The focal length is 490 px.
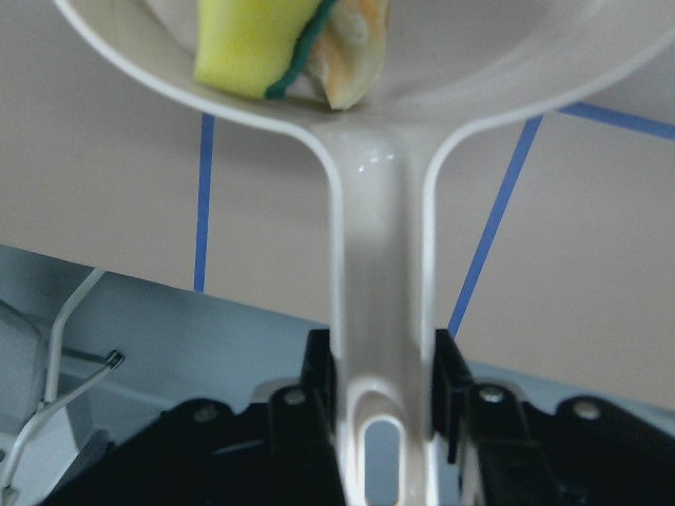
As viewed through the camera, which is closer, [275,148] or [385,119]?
[385,119]

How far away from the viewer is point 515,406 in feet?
0.34

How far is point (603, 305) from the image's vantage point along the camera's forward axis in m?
0.41

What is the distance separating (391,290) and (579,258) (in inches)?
12.07

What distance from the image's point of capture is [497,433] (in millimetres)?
95

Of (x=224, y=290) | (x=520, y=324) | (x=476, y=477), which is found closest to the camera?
(x=476, y=477)

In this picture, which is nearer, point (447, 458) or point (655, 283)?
point (447, 458)

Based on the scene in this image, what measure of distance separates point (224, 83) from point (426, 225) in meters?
0.08

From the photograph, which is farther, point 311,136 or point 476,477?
point 311,136

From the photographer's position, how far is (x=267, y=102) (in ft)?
0.53

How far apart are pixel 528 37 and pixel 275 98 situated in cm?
9.5

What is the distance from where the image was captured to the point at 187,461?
0.297 feet

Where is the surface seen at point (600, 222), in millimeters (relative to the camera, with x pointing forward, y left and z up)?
(382, -203, 23)

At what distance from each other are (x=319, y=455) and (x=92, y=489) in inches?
1.53

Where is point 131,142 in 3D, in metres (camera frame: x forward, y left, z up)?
(0.415, 0.179, 0.093)

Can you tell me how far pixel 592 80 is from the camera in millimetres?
144

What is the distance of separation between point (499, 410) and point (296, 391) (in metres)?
0.04

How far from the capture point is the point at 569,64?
0.16 metres

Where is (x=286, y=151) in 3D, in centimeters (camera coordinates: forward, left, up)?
(39.4, 4.5, 8.1)

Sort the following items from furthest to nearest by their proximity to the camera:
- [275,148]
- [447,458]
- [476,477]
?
[275,148]
[447,458]
[476,477]

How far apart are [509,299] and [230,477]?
36.8 cm

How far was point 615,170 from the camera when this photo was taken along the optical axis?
36.4cm

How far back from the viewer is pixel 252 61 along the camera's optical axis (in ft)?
0.53
